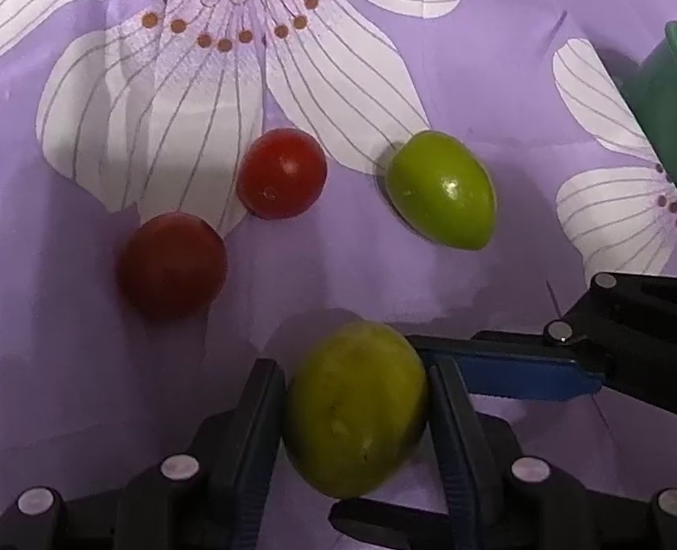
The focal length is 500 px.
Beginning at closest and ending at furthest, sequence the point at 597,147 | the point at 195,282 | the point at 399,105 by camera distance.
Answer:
the point at 195,282 → the point at 399,105 → the point at 597,147

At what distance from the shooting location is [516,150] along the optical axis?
22.3 cm

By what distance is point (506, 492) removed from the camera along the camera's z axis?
0.074 meters

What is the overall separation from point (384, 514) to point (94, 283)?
3.31 inches

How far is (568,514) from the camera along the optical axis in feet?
0.212

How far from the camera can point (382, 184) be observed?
182 mm

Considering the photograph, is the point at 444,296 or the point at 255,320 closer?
the point at 255,320

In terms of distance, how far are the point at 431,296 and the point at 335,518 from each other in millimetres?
90

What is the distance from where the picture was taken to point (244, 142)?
16.2cm

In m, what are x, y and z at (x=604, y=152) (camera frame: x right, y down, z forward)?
(0.143, -0.065, 0.233)

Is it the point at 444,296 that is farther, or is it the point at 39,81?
the point at 444,296

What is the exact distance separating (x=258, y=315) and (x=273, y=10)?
0.398 ft

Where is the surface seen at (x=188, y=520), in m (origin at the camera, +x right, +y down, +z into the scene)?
(-0.025, 0.041, 0.072)

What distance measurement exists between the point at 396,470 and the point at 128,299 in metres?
0.076

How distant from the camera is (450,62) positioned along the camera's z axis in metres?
0.218

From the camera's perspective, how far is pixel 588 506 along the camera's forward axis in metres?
0.066

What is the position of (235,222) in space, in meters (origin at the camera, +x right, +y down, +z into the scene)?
(-0.032, -0.016, 0.151)

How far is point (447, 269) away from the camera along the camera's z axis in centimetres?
17.9

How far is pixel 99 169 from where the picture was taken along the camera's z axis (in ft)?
0.387

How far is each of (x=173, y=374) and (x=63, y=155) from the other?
0.063 meters

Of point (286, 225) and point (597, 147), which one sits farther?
point (597, 147)

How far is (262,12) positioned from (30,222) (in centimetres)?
12.5

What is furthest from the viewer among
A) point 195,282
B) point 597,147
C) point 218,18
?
point 597,147
